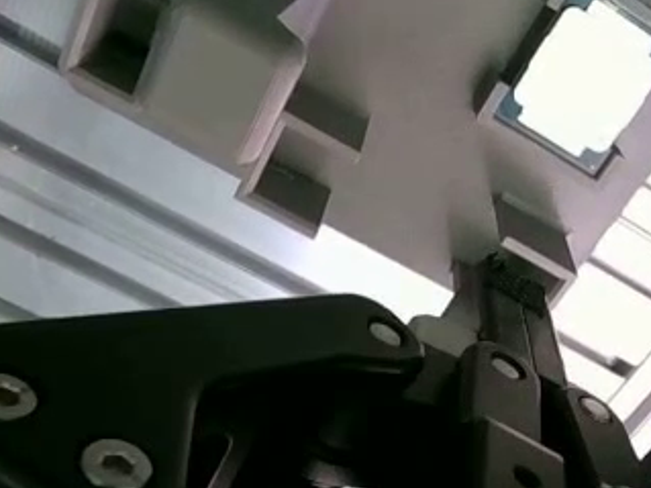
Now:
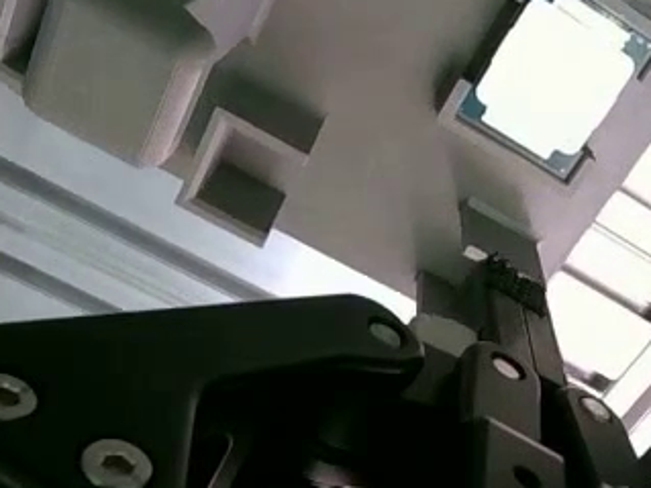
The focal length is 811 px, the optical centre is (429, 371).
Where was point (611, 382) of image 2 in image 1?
[632, 369]
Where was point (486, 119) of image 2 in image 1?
[522, 119]
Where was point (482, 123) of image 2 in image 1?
[518, 123]
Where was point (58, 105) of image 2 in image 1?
[170, 106]
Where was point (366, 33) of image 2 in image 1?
[411, 39]
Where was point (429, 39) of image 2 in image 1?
[470, 45]
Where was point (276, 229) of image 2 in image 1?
[324, 222]
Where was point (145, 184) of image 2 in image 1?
[203, 180]
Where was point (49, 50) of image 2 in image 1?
[163, 60]
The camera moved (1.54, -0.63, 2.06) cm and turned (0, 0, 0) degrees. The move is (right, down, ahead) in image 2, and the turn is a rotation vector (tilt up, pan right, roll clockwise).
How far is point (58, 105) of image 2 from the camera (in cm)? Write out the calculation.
Same point in image 1: (170, 106)
Lens distortion: small
Without the rotation = (170, 106) rotated by (0, 0, 0) degrees = (170, 106)
Shift in x = 170 − 58 = 112 px
Pixels from centre = 170 − 429 = -259 px
Depth = (focal length × move right − pixels from centre × move ahead) / shift = (811 × 1.54 − (-259) × 2.06) / 112 = (1248.94 − (-533.54)) / 112 = 1782.48 / 112 = 15.9 cm
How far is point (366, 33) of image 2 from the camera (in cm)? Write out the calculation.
Same point in image 1: (411, 39)
Lens distortion: small
Without the rotation = (411, 39) rotated by (0, 0, 0) degrees = (411, 39)
Shift in x = 411 − 366 = 45 px
Pixels from centre = 411 − 429 = -18 px
Depth = (focal length × move right − pixels from centre × move ahead) / shift = (811 × 1.54 − (-18) × 2.06) / 45 = (1248.94 − (-37.08)) / 45 = 1286.02 / 45 = 28.6 cm
